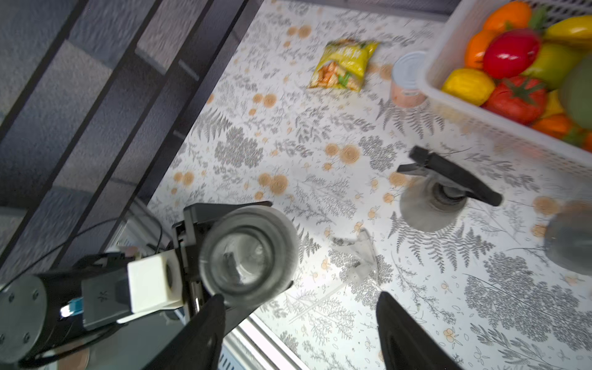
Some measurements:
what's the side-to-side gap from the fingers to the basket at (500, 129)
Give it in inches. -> right 10.7 inches
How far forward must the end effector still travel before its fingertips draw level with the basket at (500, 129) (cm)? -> approx. 22.4 centimetres
